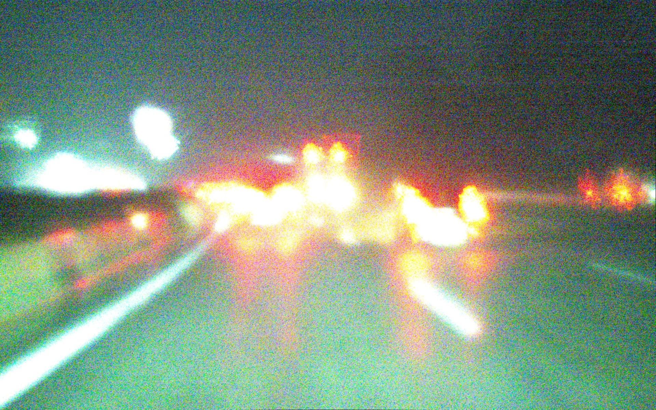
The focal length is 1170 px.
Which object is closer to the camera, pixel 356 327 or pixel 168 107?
pixel 356 327

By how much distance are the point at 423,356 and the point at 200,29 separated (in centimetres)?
2705

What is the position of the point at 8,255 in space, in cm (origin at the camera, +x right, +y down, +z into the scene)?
(-370, 63, 1365)

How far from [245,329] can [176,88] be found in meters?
25.2

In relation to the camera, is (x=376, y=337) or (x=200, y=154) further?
(x=200, y=154)

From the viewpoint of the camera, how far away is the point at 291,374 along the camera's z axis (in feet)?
30.7

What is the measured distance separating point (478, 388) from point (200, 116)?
94.4 feet

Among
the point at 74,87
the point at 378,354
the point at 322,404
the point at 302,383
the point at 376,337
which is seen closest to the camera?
the point at 322,404

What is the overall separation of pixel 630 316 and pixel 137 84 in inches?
991

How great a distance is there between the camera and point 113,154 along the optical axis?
36.4 meters

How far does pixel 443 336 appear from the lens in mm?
11687

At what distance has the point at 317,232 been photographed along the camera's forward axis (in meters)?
34.6

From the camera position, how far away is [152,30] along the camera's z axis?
36223 millimetres

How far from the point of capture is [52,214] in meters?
19.8

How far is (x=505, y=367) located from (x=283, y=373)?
194cm

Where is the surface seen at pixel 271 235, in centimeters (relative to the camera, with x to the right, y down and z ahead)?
(-161, 103, 3442)

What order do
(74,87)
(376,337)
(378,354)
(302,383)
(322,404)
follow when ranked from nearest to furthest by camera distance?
(322,404) < (302,383) < (378,354) < (376,337) < (74,87)

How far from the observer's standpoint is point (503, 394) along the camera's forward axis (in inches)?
337

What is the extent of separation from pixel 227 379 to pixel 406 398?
1650mm

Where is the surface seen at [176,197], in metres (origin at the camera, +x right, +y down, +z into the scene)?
(-4.66, -0.11, 36.65)

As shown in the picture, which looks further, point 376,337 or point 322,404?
point 376,337

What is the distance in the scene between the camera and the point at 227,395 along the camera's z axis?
865cm

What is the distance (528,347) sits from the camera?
1084 centimetres
